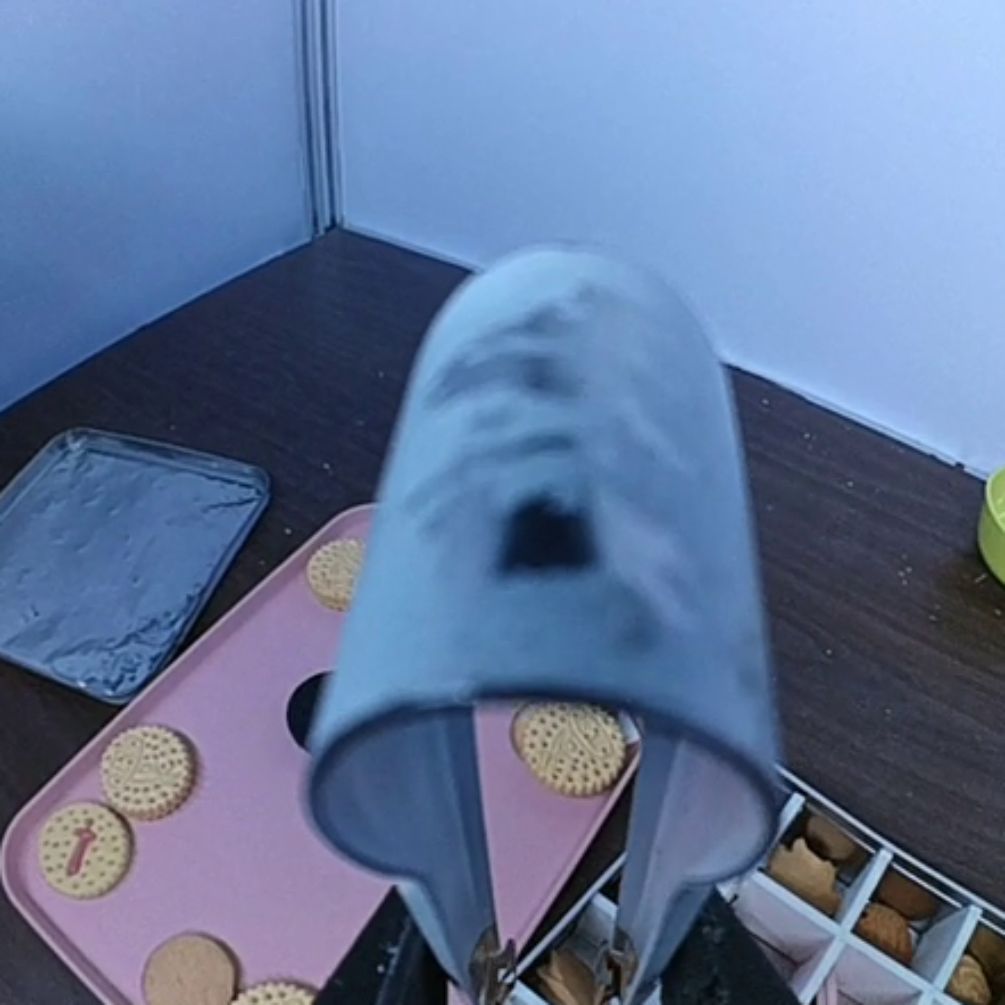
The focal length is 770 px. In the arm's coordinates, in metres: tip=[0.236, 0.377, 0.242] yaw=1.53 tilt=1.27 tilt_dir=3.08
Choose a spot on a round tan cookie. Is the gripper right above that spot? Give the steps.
Round tan cookie: at (82, 837)
Where the gripper would land: (553, 909)
Gap right in the picture ≈ -0.200 m
Gap up in the picture ≈ 0.080 m
Picture right, in the arm's axes = (cos(yaw), sin(yaw)) = (cos(1.53), sin(1.53)) = (0.041, 0.999)
Picture up, in the arm's axes = (-sin(yaw), cos(yaw)) = (-0.999, 0.041)
Move = gap right × picture right + gap up × picture up = -0.200 × (0.041, 0.999) + 0.080 × (-0.999, 0.041) = (-0.088, -0.197) m
Goal = tip + move = (0.236, 0.377) + (-0.088, -0.197) = (0.148, 0.180) m
Distance to move = √((-0.088)² + (-0.197)²) = 0.216 m
Lined up (within 0.02 m)? 0.216 ≥ 0.02, so no
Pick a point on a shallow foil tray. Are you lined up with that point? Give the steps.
Shallow foil tray: at (87, 569)
Where the gripper would land: (553, 909)
Gap right in the picture ≈ -0.265 m
Gap up in the picture ≈ 0.246 m
Picture right, in the arm's axes = (cos(yaw), sin(yaw)) = (cos(1.53), sin(1.53)) = (0.041, 0.999)
Picture up, in the arm's axes = (-sin(yaw), cos(yaw)) = (-0.999, 0.041)
Move = gap right × picture right + gap up × picture up = -0.265 × (0.041, 0.999) + 0.246 × (-0.999, 0.041) = (-0.257, -0.255) m
Goal = tip + move = (0.236, 0.377) + (-0.257, -0.255) = (-0.021, 0.122) m
Distance to move = √((-0.257)² + (-0.255)²) = 0.362 m
Lined up (within 0.02 m)? 0.362 ≥ 0.02, so no
